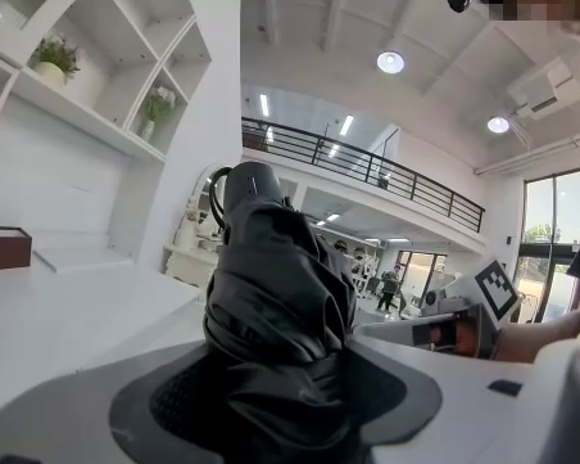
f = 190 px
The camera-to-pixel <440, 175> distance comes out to 14.4 ft.
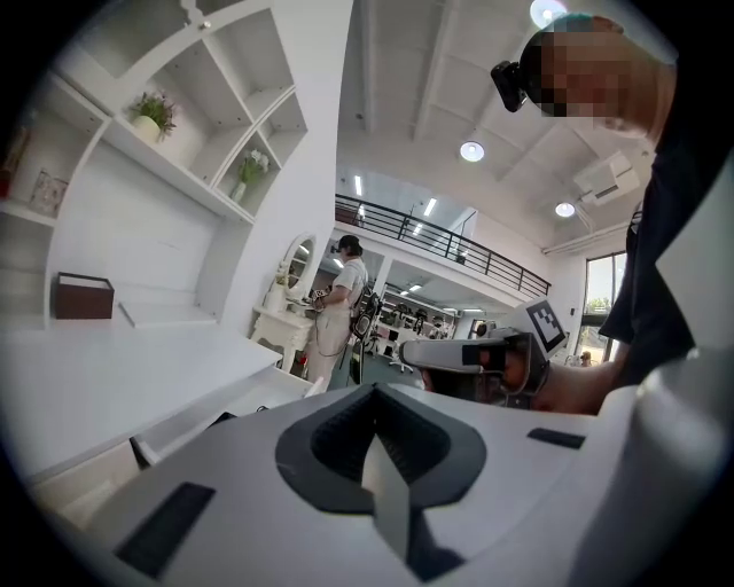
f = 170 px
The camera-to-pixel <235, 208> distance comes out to 1.8 ft.
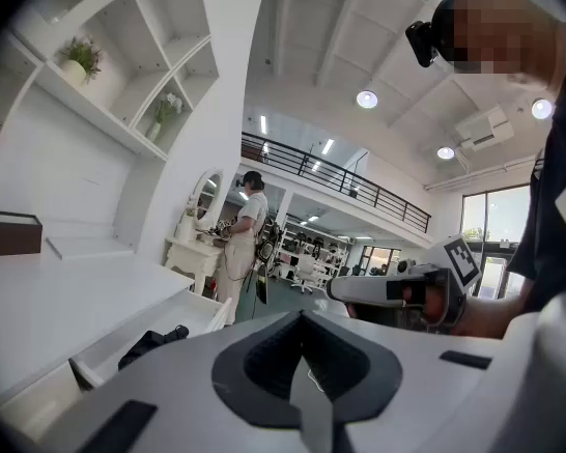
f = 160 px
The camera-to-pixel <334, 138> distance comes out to 15.6 ft.
